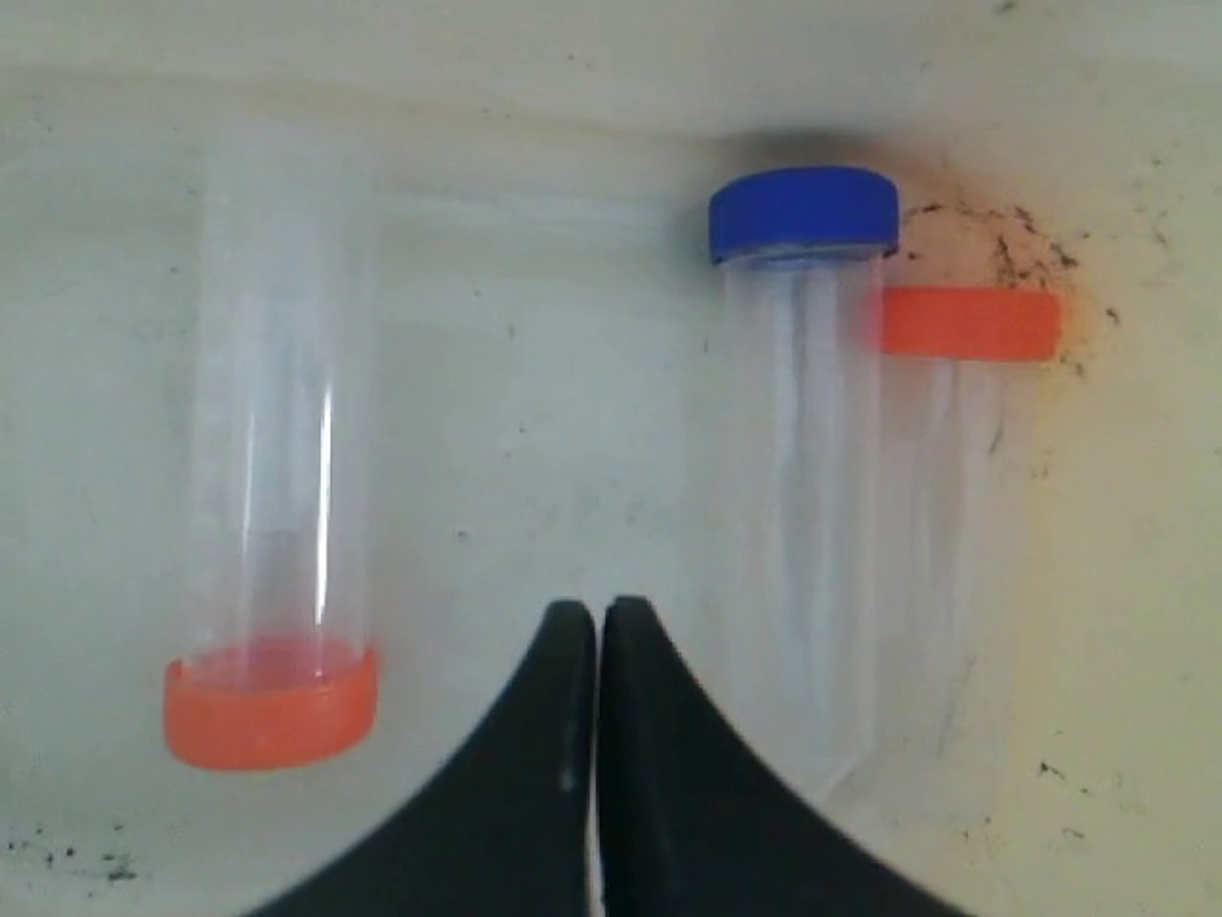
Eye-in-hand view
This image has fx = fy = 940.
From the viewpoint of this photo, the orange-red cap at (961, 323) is 17.2 cm away.
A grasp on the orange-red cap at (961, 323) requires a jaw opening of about 1.3 cm.
